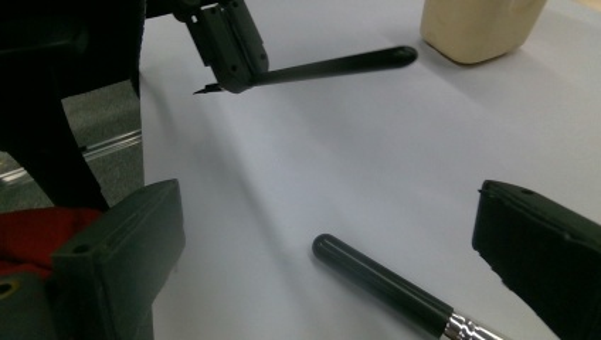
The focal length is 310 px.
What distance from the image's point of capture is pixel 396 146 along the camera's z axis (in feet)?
0.793

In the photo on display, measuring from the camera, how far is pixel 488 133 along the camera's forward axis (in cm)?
24.1

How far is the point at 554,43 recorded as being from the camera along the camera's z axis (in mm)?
309

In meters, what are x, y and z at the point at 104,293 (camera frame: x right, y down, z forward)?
(-0.033, 0.021, 0.052)

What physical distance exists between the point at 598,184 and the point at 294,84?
0.248 metres

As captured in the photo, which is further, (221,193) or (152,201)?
(221,193)

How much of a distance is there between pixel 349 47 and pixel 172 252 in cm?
32.1

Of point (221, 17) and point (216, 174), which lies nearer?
point (221, 17)

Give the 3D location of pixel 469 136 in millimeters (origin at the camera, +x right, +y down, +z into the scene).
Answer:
(133, -26, 241)

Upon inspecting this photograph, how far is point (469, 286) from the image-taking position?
0.170 m

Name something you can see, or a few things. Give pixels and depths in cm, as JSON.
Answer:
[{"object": "stick", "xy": [333, 65], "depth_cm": 10.1}, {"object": "beige square cup", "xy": [481, 24], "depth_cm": 26.4}, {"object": "thicker black-handled brush", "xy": [383, 282], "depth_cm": 16.2}]

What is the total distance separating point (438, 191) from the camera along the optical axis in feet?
0.694

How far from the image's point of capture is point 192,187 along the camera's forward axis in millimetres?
235

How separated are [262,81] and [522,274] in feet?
0.403

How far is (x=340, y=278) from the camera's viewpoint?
0.180 meters

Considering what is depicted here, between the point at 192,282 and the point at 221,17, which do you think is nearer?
the point at 221,17

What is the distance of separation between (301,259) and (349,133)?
0.377ft

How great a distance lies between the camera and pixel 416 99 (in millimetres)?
275
